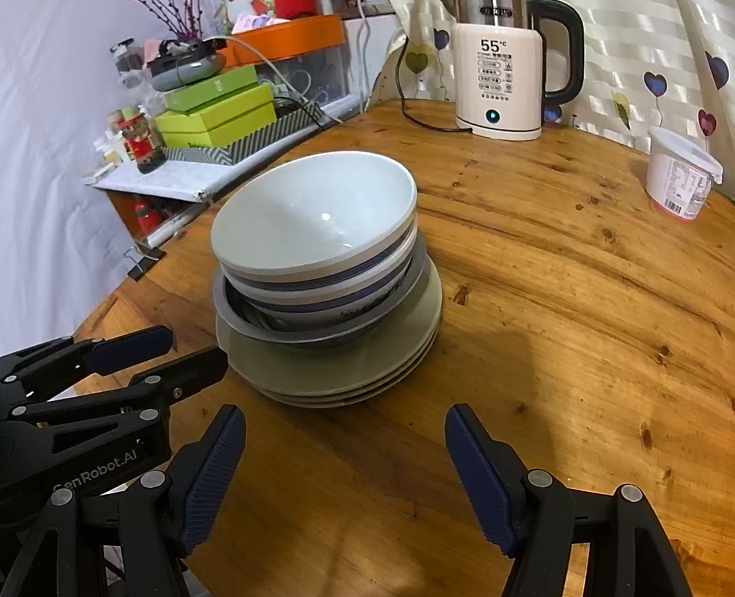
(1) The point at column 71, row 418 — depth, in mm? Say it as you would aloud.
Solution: Eighty-six millimetres.
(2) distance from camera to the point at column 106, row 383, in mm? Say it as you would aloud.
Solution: Two hundred thirty-two millimetres.
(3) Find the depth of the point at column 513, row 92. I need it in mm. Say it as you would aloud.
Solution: Three hundred ninety-three millimetres.
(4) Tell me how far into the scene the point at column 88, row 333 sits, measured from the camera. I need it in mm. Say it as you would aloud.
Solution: Two hundred eighty-one millimetres.
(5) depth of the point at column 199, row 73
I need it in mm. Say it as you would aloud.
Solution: Four hundred sixty-five millimetres.
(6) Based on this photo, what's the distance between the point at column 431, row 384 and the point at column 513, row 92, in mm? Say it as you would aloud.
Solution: Four hundred thirty-one millimetres.
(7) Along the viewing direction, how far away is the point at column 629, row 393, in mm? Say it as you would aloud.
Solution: One hundred seventy-three millimetres.
